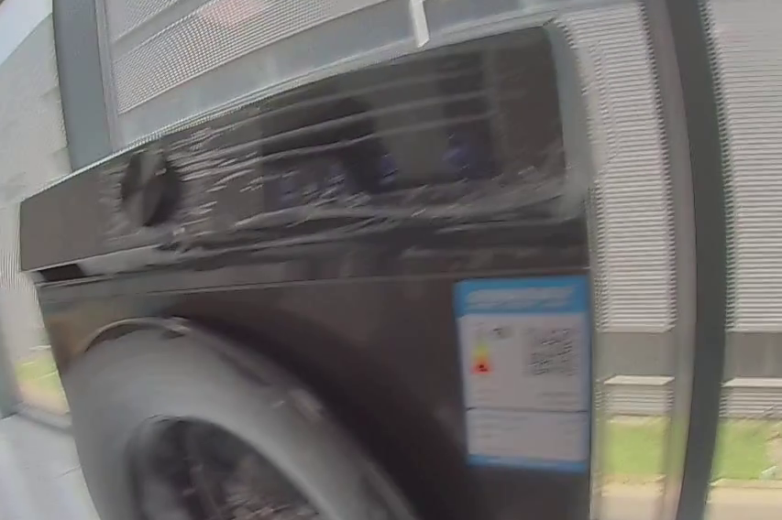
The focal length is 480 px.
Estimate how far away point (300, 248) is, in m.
0.284
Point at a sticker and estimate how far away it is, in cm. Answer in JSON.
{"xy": [523, 330], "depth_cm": 23.4}
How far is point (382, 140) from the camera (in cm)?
24.2
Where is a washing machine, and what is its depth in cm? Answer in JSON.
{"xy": [315, 305], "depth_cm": 29.4}
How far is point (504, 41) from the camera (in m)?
0.204
